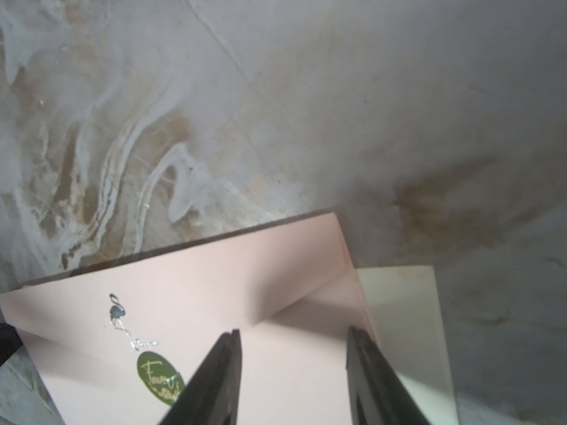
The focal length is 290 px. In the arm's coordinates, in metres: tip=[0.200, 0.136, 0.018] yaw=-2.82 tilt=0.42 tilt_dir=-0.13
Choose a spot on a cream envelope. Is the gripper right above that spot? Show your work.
Cream envelope: at (276, 277)
Going straight down, the gripper lands at: (303, 330)
Error right in the image ~ -0.010 m
Error up in the image ~ 0.017 m
Image right, in the arm's axes = (cos(yaw), sin(yaw)) = (cos(-2.82), sin(-2.82)) = (-0.949, -0.316)
Image up, in the arm's axes = (-sin(yaw), cos(yaw)) = (0.316, -0.949)
Move = error right * image right + error up * image up = -0.010 * (-0.949, -0.316) + 0.017 * (0.316, -0.949) = (0.015, -0.013) m
Target = tip + move = (0.200, 0.136) + (0.015, -0.013) = (0.215, 0.123) m
Distance to move = sqrt(0.015**2 + (-0.013)**2) = 0.01985 m
Lined up (within 0.02 m)? 0.01985 < 0.02, so yes
